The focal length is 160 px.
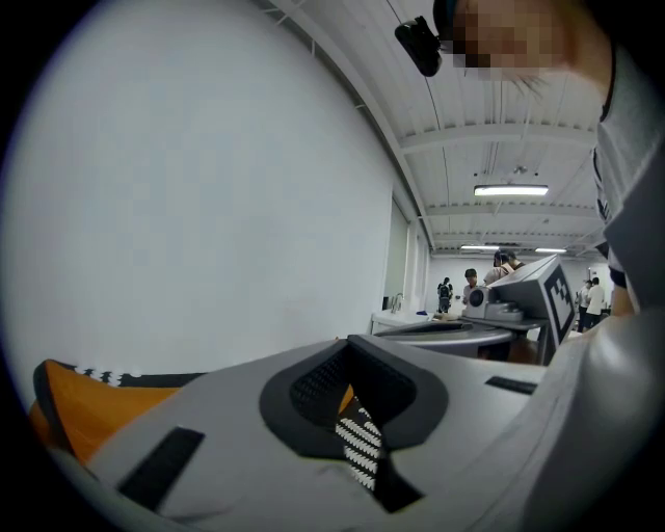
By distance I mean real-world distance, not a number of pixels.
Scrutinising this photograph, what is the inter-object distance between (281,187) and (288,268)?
42.0 centimetres

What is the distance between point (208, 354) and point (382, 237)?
179.8 centimetres

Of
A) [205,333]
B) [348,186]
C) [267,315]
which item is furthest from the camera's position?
[348,186]

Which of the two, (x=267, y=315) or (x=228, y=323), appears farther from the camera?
(x=267, y=315)

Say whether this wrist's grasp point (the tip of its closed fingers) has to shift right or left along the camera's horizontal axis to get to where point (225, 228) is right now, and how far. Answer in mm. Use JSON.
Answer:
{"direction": "left", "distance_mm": 458}

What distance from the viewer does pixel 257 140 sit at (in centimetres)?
58.8

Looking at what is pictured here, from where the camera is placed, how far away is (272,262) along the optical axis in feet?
2.34

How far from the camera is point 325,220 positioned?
99.9cm

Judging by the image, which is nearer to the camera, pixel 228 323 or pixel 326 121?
pixel 228 323

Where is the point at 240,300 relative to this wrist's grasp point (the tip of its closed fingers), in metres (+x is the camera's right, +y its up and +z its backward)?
(-0.426, -0.105, -0.483)

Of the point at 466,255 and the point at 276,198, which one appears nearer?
the point at 276,198

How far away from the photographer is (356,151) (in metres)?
1.28

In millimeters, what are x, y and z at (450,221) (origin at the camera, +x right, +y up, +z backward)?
(3067, 1153, -3704)

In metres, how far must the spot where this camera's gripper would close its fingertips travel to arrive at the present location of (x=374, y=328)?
1.65

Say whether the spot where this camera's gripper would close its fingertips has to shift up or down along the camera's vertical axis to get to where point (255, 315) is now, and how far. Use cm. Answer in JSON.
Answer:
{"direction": "down", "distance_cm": 18.2}

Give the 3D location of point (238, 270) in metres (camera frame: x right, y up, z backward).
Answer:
(-0.418, -0.029, -0.586)

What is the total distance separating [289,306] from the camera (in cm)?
79.5

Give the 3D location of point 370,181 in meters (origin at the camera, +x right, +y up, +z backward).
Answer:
(0.329, 0.861, -1.507)

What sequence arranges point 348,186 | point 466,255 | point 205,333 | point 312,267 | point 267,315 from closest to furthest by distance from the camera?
1. point 205,333
2. point 267,315
3. point 312,267
4. point 348,186
5. point 466,255

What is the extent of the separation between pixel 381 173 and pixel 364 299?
5.045ft

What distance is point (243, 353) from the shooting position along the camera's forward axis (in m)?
0.58

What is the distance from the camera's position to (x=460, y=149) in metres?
1.62

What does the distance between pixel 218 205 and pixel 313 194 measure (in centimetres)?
54.2

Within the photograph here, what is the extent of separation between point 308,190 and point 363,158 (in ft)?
3.01

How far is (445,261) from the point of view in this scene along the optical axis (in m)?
5.11

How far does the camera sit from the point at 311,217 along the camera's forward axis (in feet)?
2.95

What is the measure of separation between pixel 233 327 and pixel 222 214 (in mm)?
468
